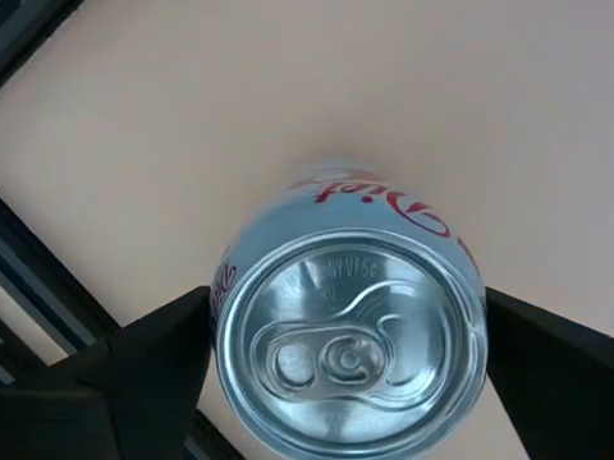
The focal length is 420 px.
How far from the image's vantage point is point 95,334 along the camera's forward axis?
19.4cm

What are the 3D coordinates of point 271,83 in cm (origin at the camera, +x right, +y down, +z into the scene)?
(-1.4, -5.8, 16.4)

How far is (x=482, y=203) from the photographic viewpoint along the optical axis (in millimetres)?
174

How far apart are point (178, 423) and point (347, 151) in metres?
0.121

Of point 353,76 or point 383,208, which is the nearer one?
point 383,208

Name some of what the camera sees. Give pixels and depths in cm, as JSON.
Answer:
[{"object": "Diet Coke can", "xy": [347, 337], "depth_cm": 8.2}]

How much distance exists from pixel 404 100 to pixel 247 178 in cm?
7.1

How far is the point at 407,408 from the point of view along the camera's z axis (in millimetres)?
84

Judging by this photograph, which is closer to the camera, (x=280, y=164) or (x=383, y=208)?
(x=383, y=208)

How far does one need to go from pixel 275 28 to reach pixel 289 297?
4.68 inches

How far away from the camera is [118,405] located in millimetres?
61

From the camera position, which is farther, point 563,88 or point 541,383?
point 563,88

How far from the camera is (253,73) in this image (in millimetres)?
163

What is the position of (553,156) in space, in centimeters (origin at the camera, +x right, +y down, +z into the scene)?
(10.0, -3.0, 16.8)

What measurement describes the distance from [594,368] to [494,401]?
0.485 feet

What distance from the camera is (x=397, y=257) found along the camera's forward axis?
0.080 meters

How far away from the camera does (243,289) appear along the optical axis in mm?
82

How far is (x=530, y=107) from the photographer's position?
0.164 meters
